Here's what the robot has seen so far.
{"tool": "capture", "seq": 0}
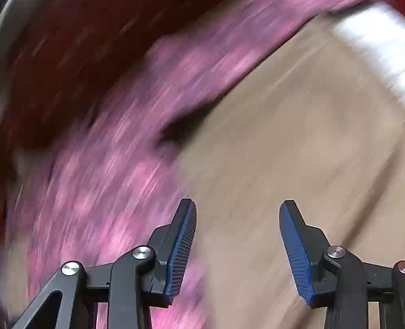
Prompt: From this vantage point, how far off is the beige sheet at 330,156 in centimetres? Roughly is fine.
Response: ~16 cm.

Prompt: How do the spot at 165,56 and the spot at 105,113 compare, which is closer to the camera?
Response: The spot at 165,56.

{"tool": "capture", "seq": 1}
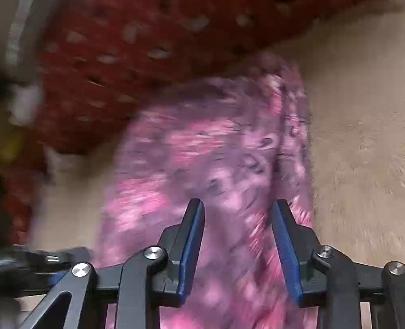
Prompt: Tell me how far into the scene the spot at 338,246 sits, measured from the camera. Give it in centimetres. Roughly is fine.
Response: ~13 cm.

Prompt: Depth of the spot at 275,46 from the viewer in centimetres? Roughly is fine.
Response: ~28 cm.

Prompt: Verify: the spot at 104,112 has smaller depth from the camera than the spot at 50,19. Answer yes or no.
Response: No.

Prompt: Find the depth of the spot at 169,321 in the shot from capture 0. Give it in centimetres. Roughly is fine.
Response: ~19 cm.

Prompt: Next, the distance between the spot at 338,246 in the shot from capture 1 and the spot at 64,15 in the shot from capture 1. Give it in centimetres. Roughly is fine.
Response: ~50 cm.

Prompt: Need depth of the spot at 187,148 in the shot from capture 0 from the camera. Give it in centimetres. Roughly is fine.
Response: ~27 cm.

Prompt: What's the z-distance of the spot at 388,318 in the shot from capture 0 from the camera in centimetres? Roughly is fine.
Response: ~5 cm.

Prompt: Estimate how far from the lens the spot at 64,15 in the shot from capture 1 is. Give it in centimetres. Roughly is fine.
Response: ~33 cm.

